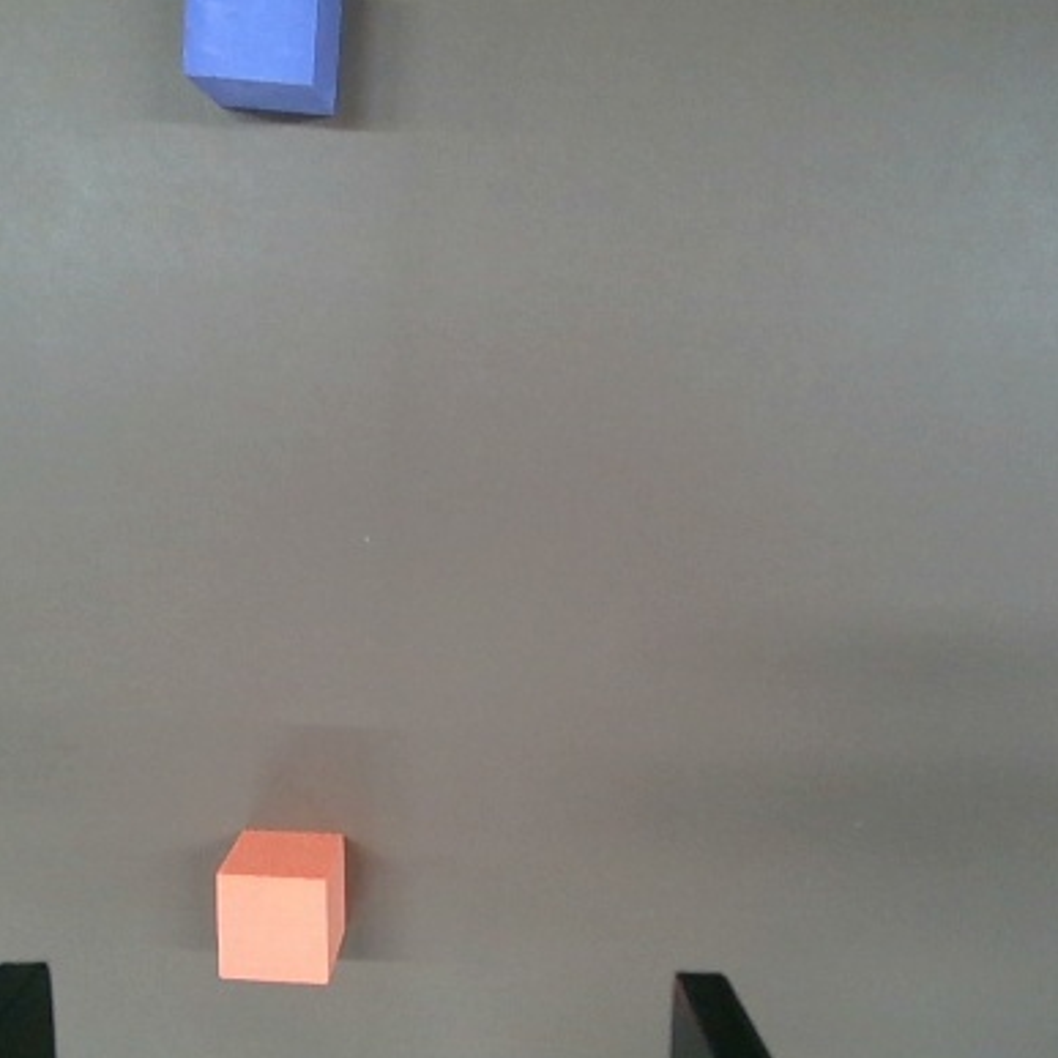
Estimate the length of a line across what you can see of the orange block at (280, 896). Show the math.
Actual size ≈ 8.2 cm
Edge pixels: (280, 832), (280, 980)
Size in the image = 980 − 832 = 148 px
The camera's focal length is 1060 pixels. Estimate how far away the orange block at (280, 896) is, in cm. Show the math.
Depth = focal length × actual size / size in the image = 1060 × 8.2 / 148 = 58.7 cm
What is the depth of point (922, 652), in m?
0.58
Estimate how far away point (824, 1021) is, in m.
0.63
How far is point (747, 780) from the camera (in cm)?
60.1
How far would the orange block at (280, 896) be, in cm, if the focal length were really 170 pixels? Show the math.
Depth = focal length × actual size / size in the image = 170 × 8.2 / 148 = 9.4 cm
